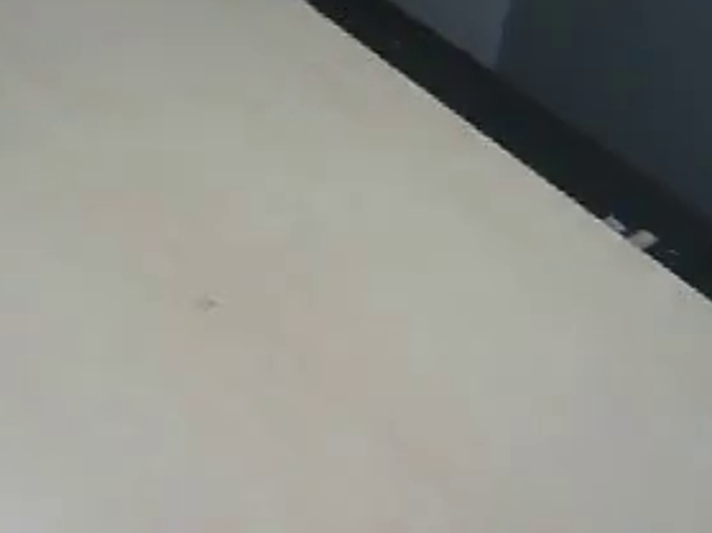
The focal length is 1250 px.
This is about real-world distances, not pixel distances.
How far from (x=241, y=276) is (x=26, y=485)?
0.449ft

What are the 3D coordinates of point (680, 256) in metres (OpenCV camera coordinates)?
(0.224, -0.007, 0.869)

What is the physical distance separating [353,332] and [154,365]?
0.266 ft

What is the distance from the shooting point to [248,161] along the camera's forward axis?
591 millimetres

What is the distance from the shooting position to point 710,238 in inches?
35.14

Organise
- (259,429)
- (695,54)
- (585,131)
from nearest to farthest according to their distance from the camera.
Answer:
(259,429) → (695,54) → (585,131)

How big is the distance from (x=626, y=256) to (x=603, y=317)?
0.159ft

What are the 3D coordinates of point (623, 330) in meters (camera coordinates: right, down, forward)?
(0.112, 0.027, 0.526)

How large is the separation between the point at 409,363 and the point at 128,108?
0.214 m

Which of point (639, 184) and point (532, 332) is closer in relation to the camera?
point (532, 332)

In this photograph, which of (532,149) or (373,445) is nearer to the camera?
(373,445)

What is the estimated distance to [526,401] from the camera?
48.3cm

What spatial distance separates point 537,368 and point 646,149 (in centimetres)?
49.8

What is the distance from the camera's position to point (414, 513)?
432 millimetres

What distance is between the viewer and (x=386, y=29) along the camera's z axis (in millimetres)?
1090

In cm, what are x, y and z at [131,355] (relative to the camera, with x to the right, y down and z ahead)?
(-8.5, 3.4, 47.8)

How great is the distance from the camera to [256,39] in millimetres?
685

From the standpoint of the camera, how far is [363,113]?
0.639 metres

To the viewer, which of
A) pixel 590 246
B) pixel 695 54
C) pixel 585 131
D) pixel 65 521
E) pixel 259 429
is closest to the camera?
pixel 65 521

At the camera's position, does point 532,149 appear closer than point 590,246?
No

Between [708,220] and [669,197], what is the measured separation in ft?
0.110

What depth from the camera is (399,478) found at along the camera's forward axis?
443 millimetres

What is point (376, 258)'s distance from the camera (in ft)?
1.781
